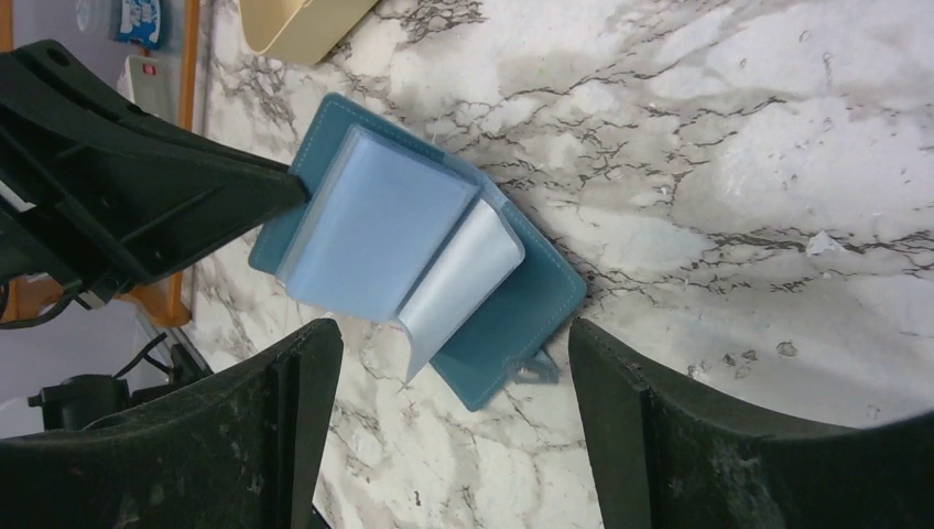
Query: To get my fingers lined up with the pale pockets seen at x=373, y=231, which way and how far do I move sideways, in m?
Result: left: 0.040 m
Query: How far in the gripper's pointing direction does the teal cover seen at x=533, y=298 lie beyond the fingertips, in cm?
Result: about 5.4 cm
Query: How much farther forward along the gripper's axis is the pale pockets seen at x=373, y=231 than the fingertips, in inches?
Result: about 3.0 in
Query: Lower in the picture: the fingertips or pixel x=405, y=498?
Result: pixel x=405, y=498
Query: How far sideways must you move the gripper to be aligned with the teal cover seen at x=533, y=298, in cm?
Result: right: 3.6 cm
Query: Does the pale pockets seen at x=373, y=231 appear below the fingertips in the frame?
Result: no
